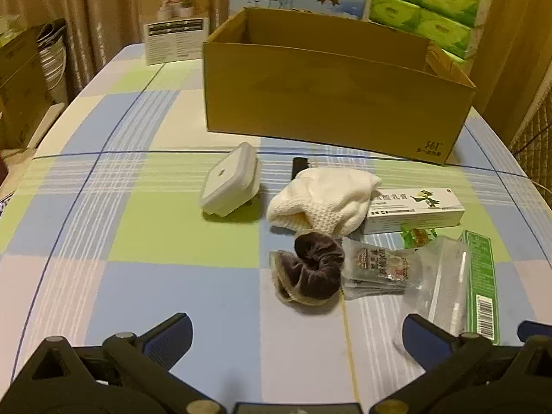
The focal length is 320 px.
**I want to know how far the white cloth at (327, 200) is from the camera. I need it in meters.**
Roughly 0.285 meters from the viewpoint.

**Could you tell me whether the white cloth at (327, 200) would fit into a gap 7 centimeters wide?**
Nope

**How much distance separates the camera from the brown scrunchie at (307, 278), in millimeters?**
Close to 247 millimeters.

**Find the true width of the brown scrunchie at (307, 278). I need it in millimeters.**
Roughly 58 millimeters.

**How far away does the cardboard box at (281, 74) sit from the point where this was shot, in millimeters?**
337 millimeters, roughly.

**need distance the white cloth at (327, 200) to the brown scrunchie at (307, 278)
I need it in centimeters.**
approx 7.7 centimeters

